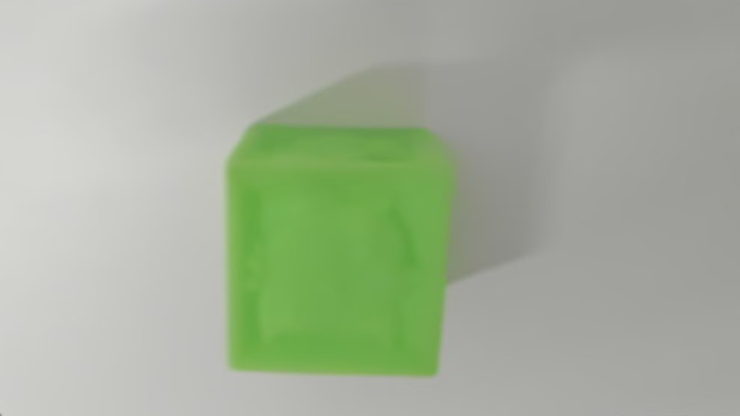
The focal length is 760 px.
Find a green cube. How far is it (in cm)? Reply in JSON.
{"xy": [338, 211], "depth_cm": 17.7}
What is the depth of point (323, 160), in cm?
18.3
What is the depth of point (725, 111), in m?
0.221
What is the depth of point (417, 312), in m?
0.183
